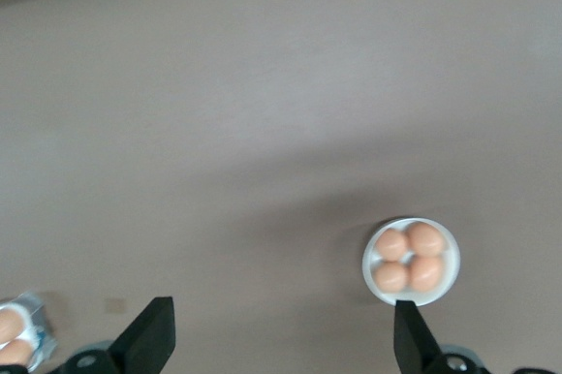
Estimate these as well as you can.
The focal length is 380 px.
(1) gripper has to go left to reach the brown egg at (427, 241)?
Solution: No.
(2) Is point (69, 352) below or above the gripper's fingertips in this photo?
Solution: Below.
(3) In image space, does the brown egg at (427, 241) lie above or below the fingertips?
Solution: Above.
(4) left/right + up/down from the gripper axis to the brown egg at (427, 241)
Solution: Right: 6.2in, down: 2.5in.
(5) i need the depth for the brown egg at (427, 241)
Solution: 18.5in.
